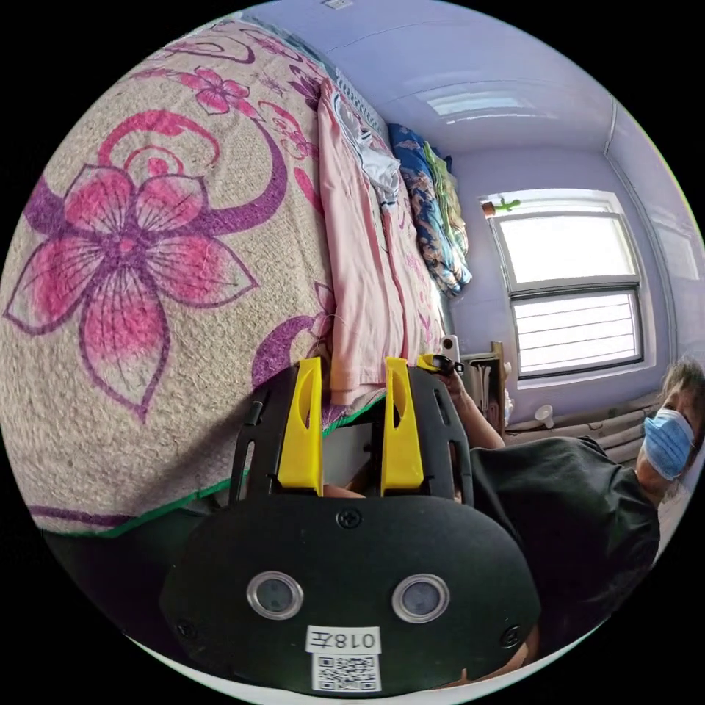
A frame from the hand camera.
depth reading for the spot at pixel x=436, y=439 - 74 millimetres
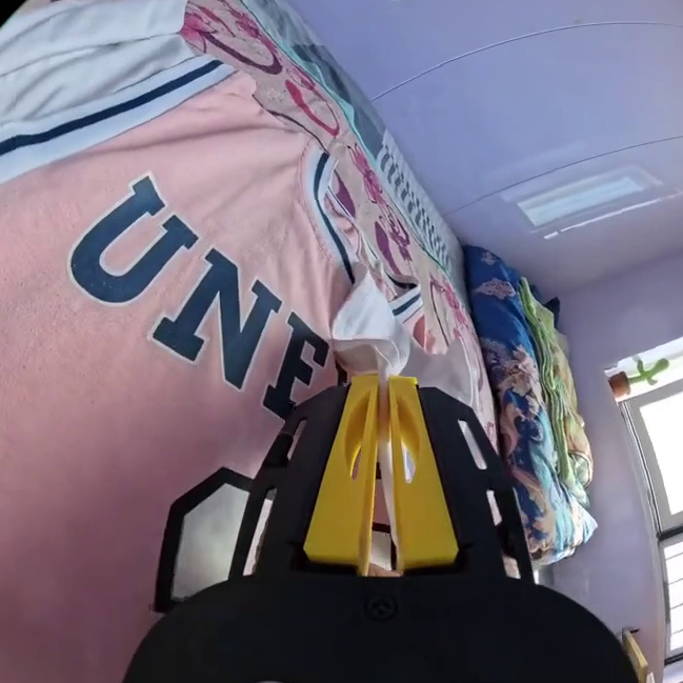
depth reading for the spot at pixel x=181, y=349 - 122 millimetres
